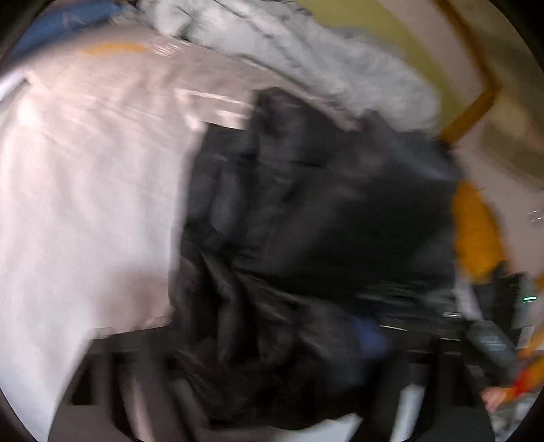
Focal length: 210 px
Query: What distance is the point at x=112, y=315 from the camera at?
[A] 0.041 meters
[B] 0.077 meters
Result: [B]
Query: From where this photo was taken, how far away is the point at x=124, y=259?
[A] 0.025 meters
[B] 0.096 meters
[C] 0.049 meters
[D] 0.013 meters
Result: [B]
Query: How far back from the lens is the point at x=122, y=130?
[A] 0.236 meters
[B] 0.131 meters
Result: [B]
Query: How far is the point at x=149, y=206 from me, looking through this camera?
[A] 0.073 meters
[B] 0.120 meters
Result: [B]
